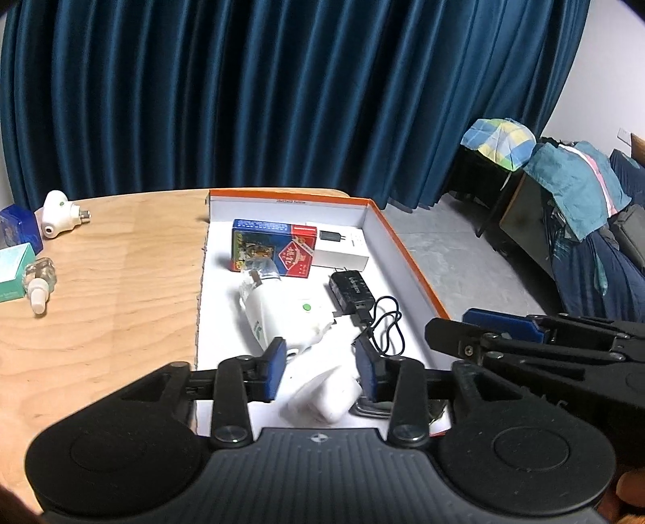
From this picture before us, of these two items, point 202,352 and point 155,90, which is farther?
point 155,90

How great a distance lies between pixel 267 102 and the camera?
33.95 inches

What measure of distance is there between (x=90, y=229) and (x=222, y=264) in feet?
0.682

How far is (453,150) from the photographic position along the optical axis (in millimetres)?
1246

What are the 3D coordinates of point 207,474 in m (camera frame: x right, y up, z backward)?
(-0.022, -0.039, -0.045)

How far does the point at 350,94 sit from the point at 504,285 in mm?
974

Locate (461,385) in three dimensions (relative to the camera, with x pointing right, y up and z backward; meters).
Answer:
(0.041, -0.033, -0.078)

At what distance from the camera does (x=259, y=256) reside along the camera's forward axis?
1.029ft

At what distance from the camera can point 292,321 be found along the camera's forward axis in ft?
0.788

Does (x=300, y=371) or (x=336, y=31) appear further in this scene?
(x=336, y=31)

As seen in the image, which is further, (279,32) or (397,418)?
(279,32)

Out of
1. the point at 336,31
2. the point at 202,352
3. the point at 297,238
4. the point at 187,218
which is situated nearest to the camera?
the point at 202,352

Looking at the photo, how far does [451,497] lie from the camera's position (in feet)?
0.128

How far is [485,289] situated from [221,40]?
1.243m

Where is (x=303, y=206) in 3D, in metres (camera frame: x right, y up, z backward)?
(-0.028, 0.090, -0.402)

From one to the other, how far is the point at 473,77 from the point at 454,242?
78.7 cm

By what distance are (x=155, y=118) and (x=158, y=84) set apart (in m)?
0.109

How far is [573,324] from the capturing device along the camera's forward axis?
0.131 meters

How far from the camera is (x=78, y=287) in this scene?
0.812 ft

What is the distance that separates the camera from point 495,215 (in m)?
1.350

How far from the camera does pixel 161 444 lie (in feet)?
0.166

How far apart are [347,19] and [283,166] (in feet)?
1.973

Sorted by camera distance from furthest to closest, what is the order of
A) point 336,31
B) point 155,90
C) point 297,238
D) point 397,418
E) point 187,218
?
1. point 336,31
2. point 155,90
3. point 187,218
4. point 297,238
5. point 397,418
